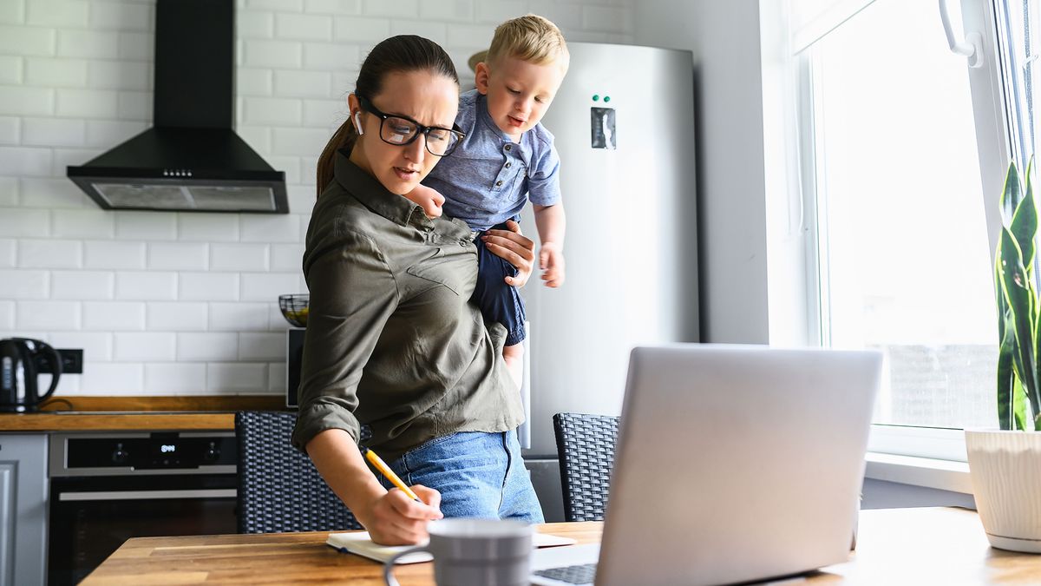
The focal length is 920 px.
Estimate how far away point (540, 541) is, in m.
1.10
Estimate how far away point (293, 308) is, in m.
3.12
